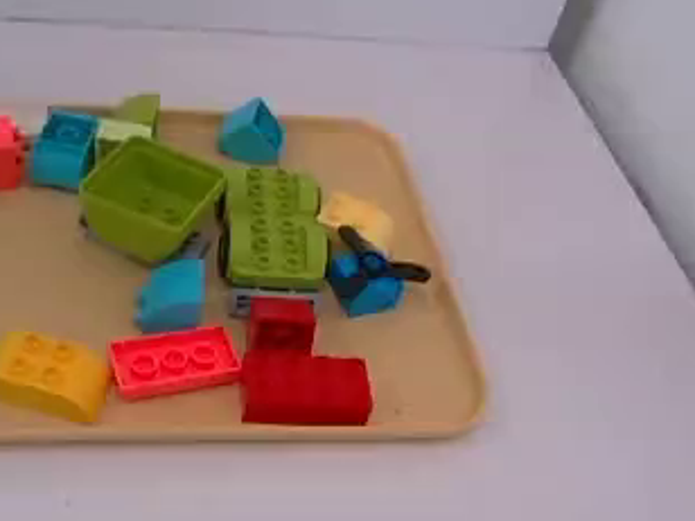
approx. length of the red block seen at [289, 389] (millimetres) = 64
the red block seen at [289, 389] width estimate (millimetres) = 35
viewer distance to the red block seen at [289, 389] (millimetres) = 441
